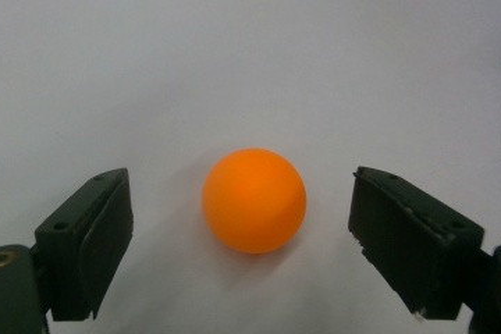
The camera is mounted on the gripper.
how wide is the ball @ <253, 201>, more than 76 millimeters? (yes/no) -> no
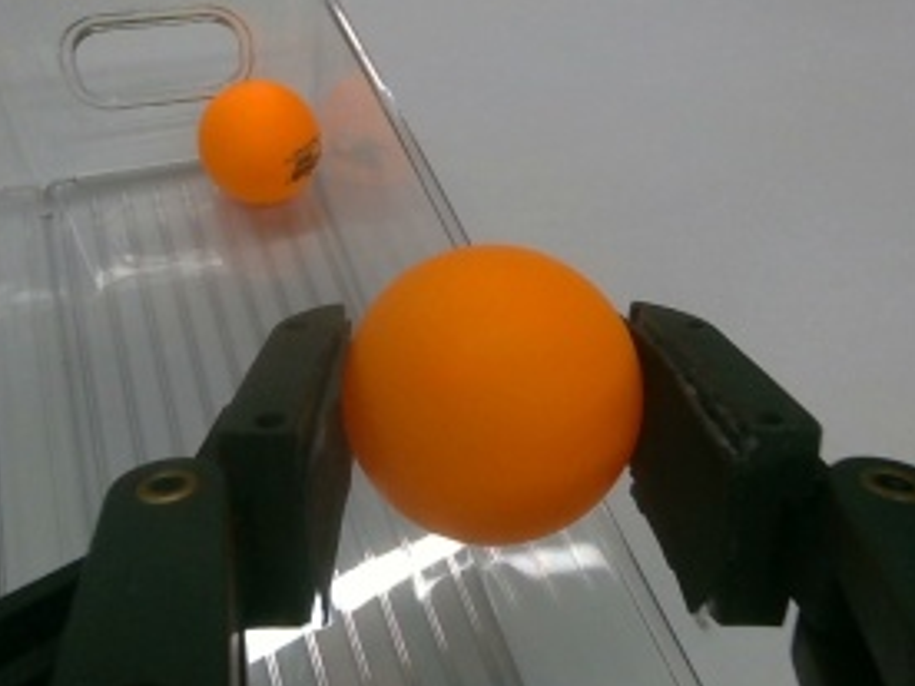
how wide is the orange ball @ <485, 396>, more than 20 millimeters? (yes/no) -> yes
